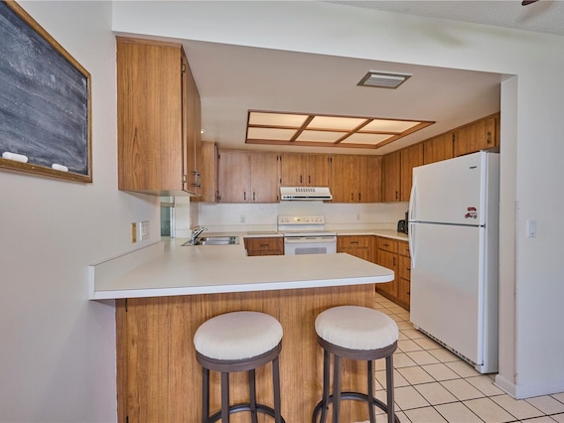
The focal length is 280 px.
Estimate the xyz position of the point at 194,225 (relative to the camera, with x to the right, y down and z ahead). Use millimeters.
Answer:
(-1207, 200, 3909)

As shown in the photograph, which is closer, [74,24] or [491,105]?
[74,24]

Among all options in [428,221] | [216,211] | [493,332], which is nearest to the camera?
[493,332]

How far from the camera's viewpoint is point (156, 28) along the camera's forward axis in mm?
1462

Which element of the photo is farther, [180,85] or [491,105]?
[491,105]

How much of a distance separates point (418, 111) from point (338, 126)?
0.92 metres

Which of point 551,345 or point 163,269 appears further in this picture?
point 551,345

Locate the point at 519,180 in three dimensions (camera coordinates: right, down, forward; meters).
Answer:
(1.62, -0.21, 1.82)

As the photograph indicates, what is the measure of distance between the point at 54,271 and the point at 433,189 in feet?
9.03

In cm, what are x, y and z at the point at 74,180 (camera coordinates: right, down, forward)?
(-77, -12, 107)

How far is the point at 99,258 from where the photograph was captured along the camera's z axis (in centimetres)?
127

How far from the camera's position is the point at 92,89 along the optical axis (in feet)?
4.10

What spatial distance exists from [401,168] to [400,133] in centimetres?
85

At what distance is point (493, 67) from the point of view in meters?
1.76

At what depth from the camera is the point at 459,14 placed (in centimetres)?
161

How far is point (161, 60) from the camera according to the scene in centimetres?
153

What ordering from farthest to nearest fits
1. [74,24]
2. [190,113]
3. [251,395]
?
[190,113] > [251,395] > [74,24]

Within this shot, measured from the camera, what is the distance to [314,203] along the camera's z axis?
15.6 feet

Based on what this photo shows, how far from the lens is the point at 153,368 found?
146 centimetres

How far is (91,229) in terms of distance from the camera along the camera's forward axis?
1.21 m

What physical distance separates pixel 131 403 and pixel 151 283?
71 cm

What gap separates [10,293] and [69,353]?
0.41 metres

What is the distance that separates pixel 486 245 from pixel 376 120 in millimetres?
1586
